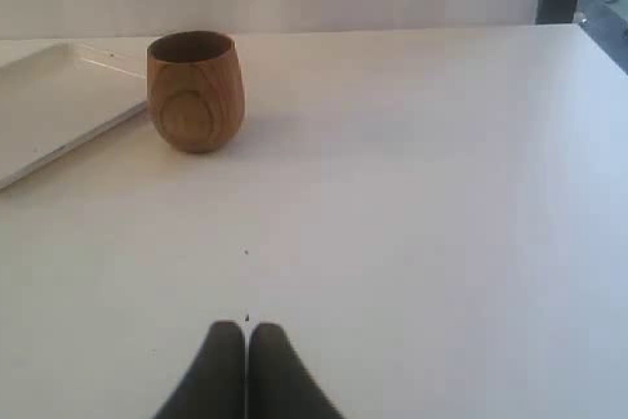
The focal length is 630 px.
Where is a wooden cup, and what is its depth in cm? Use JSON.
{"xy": [194, 74], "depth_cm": 43.2}
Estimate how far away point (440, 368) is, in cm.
30.0
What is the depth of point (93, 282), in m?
0.36
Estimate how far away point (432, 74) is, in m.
0.57
